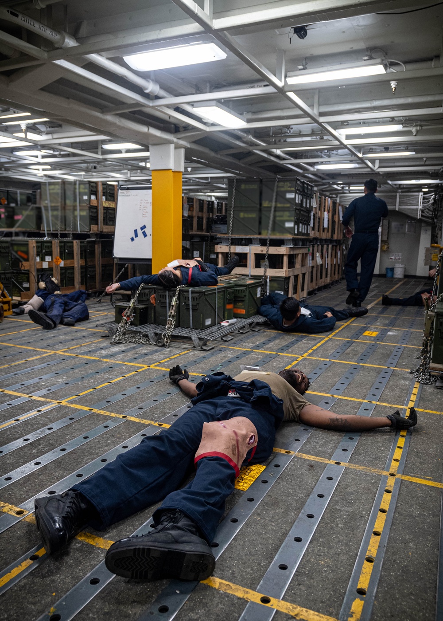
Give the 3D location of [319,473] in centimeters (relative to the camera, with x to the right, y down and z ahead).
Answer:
(75, 124, 340)

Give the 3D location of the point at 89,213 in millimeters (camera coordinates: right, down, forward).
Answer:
(-3931, -2891, 13258)

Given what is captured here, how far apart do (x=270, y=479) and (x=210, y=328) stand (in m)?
4.88

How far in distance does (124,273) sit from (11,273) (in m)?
3.96

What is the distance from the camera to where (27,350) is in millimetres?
6969

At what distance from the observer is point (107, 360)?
646cm

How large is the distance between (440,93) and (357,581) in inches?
304

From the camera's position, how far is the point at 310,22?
15.0 ft

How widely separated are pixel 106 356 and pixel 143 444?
13.0ft

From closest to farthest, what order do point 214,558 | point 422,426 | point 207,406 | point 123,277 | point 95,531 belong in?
point 214,558 → point 95,531 → point 207,406 → point 422,426 → point 123,277

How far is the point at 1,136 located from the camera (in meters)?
10.8

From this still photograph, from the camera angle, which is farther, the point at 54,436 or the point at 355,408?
the point at 355,408

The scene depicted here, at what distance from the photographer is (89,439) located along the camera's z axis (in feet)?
12.7

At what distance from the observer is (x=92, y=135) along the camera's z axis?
34.2 ft

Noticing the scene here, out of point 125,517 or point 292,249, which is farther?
point 292,249

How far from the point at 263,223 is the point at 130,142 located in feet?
12.9

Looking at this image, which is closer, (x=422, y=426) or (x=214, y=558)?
(x=214, y=558)

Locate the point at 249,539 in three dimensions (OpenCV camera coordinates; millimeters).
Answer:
(160, 1323, 2584)

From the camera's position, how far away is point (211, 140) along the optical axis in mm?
12016

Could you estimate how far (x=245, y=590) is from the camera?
2193 mm

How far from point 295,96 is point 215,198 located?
2198cm

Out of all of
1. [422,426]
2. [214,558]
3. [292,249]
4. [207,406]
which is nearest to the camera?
[214,558]

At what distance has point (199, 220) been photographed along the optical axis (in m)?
16.3
